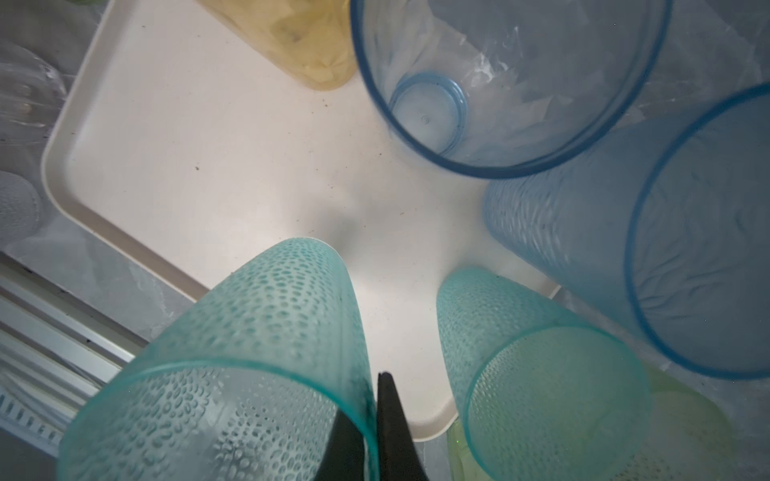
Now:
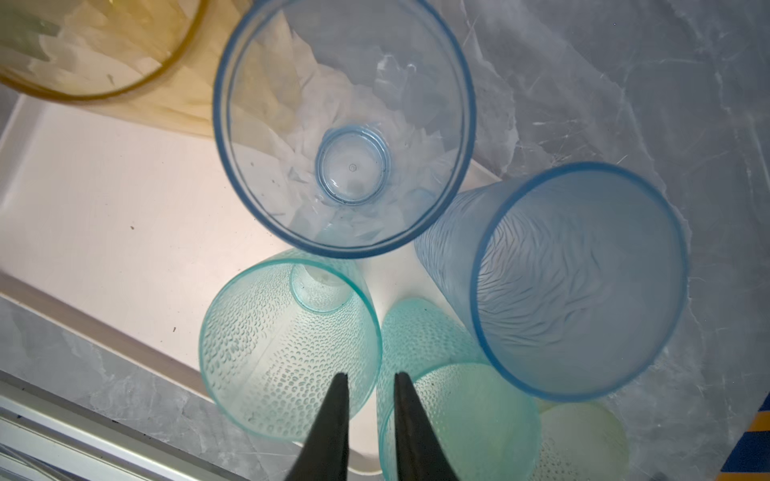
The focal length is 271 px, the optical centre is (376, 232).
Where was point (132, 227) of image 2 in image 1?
[198, 168]
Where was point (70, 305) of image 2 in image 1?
[137, 240]
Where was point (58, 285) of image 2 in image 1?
[127, 219]
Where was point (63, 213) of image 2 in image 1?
[134, 147]
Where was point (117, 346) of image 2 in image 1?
[179, 284]
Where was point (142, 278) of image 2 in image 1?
[205, 220]
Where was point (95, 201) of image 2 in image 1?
[164, 137]
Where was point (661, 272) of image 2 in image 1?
out of view
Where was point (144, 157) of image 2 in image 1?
[212, 95]
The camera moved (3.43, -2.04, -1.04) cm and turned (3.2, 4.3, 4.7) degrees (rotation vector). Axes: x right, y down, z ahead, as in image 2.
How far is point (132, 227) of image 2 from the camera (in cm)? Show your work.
Match in image 1: (198, 168)
Lens distortion: small
Without the rotation = (198, 168) rotated by (-3.2, -4.3, -4.7) degrees = (165, 197)
Disparity in x = 165 − 132 = 33 px
Pixels from centre = 165 − 376 = -211 px
Depth = (focal length × move right − pixels from centre × move ahead) / disparity = (271 × 3.43 − (-211) × (-1.04)) / 33 = (929.53 − 219.44) / 33 = 710.09 / 33 = 21.5 cm
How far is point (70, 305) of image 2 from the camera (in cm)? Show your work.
Match in image 1: (137, 240)
Lens distortion: small
Without the rotation = (137, 240) rotated by (-3.2, -4.3, -4.7) degrees = (99, 278)
Disparity in x = 99 − 70 = 29 px
Pixels from centre = 99 − 376 = -277 px
Depth = (focal length × move right − pixels from centre × move ahead) / disparity = (271 × 3.43 − (-277) × (-1.04)) / 29 = (929.53 − 288.08) / 29 = 641.45 / 29 = 22.1 cm
